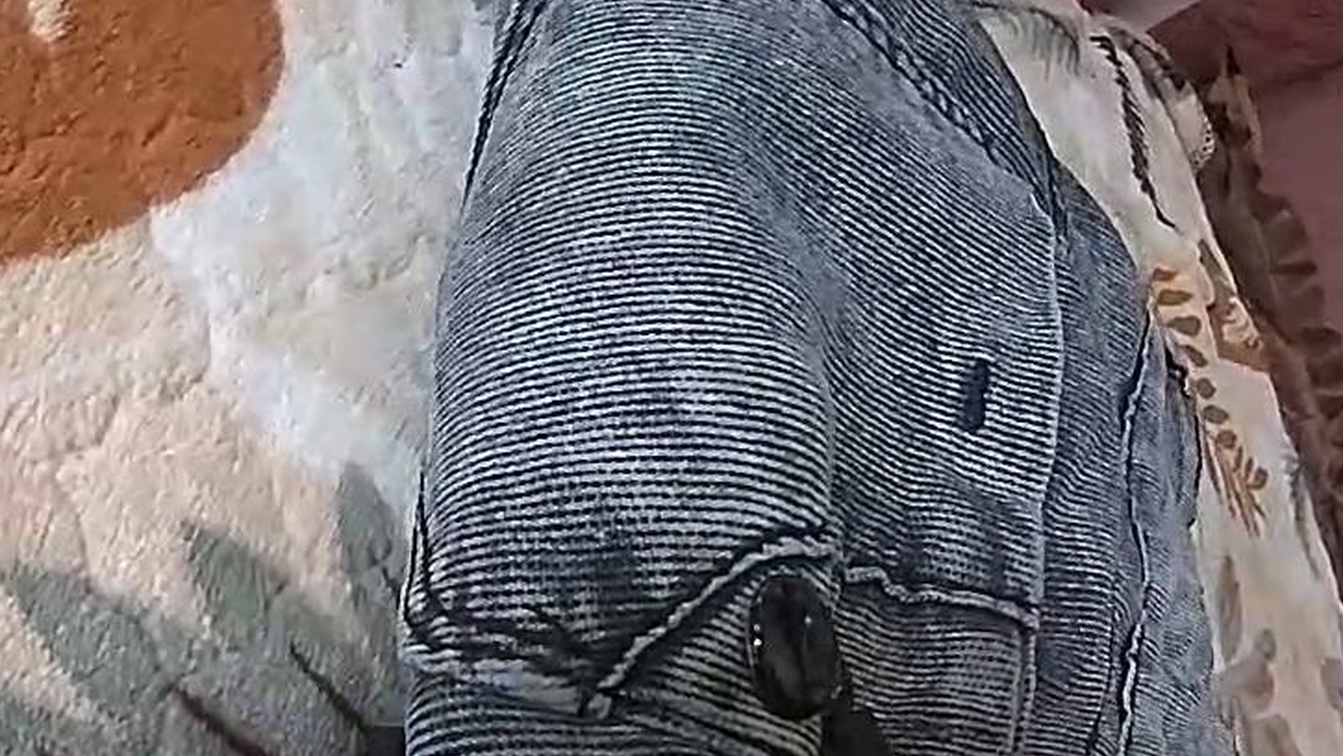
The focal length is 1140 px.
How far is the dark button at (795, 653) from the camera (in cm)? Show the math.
True size ≈ 1.4 cm
Edges: (784, 575), (805, 718)
Size in pixels = √((805 - 784)² + (718 - 575)²) = 145 px
Distance from the camera = focal length × true size / size in pixels = 1140 × 1.4 / 145 = 11.0 cm
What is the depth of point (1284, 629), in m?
0.448
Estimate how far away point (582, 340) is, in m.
0.116
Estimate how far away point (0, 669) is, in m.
0.094
